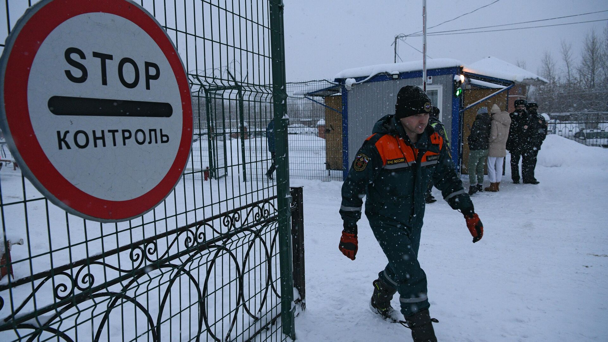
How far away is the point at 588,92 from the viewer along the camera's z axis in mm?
31969

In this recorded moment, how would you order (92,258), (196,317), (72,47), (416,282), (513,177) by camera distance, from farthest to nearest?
(513,177) → (196,317) → (416,282) → (92,258) → (72,47)

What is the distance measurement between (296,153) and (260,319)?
28.2ft

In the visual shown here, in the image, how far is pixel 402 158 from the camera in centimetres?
273

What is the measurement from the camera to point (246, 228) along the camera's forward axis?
242 centimetres

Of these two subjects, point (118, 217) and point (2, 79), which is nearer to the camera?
point (2, 79)

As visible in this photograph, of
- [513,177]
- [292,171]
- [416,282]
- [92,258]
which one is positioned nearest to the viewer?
[92,258]

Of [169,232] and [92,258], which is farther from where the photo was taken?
[169,232]

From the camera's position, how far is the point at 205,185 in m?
2.91

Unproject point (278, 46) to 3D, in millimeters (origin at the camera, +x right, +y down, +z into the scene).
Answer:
(-186, -914, 2557)

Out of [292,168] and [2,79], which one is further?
[292,168]

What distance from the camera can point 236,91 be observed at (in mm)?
2203

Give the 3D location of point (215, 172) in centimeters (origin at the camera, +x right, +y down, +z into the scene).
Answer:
(-68, 1, 270)

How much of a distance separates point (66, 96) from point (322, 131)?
977cm

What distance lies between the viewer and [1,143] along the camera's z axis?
4.34ft

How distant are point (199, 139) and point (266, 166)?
3.00 feet

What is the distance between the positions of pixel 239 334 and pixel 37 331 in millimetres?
1458

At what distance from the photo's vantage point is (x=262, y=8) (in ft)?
7.99

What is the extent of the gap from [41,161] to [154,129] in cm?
48

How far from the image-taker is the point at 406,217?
9.14ft

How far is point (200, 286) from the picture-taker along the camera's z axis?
12.8 feet

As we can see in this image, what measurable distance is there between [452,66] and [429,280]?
6.31 meters

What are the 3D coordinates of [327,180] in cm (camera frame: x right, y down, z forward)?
(69, 29, 1035)
